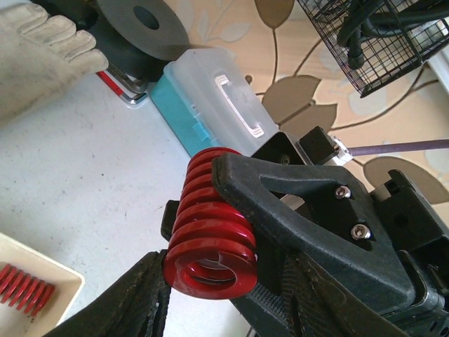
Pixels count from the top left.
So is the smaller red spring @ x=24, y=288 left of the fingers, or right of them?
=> Left, no doubt.
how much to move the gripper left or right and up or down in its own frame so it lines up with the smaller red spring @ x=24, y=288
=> You'd move 0.198 m left and 0.142 m down.
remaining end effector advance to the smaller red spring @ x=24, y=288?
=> 0.113 m forward.
